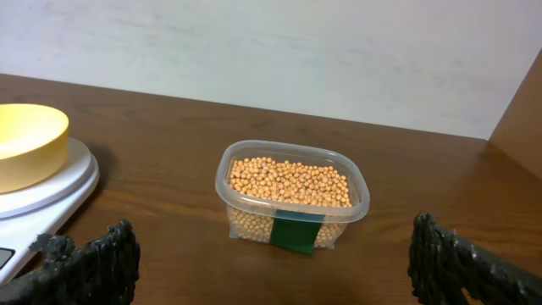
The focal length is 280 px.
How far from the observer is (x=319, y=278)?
0.273m

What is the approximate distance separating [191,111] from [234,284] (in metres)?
0.393

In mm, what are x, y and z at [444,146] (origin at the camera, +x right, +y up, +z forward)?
(389, 11, 603)

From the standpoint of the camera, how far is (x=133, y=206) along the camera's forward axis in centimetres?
32.5

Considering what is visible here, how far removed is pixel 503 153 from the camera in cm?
61.8

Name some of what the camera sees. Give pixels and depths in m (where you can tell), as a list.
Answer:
- clear tub (292, 196)
- green label (296, 232): 0.276 m

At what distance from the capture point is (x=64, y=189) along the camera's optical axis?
27.8 centimetres

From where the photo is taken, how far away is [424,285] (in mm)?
83

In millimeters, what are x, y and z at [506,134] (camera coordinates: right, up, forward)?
(557, 39, 637)

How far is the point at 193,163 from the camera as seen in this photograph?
409 mm

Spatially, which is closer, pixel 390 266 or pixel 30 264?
pixel 30 264

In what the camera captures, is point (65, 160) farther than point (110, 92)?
No

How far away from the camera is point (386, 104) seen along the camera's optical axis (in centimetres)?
62.1

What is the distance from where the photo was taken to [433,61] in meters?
0.576

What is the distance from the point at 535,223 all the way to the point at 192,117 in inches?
23.57

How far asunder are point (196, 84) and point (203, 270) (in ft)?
1.398

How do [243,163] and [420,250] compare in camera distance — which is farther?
[243,163]

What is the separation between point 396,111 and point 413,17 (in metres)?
0.197
